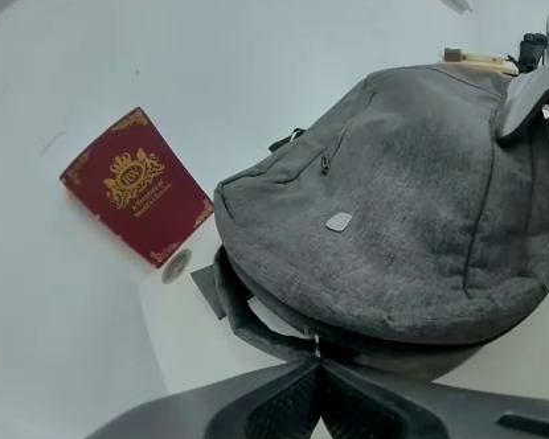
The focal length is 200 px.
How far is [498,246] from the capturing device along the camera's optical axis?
0.079 meters

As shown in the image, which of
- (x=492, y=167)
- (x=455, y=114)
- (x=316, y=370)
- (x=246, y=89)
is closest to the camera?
(x=316, y=370)

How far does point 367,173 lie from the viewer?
193 mm

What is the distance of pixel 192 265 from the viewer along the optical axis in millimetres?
297

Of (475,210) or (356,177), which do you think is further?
(356,177)

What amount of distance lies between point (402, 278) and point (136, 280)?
429 millimetres

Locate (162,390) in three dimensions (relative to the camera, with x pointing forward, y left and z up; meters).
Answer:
(0.156, 0.131, -0.169)

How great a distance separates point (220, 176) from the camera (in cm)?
42.8

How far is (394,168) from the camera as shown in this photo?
17.4 cm

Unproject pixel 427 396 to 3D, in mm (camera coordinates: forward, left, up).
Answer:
(37, -50, -58)

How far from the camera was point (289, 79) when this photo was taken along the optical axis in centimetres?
47.3

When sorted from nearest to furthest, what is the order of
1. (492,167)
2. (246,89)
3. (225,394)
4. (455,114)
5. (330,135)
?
(225,394) < (492,167) < (455,114) < (330,135) < (246,89)

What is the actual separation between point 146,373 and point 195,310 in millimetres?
103

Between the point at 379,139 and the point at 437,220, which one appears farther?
the point at 379,139

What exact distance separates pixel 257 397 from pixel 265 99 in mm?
521

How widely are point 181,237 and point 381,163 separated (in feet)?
1.110

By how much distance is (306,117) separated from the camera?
530 mm

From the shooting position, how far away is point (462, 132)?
0.131m

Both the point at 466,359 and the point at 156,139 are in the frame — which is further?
the point at 156,139

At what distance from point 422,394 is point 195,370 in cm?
19.8

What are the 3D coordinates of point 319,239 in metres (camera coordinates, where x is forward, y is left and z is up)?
(0.164, -0.037, -0.017)

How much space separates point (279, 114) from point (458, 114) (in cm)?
40.1

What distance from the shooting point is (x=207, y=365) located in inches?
6.23
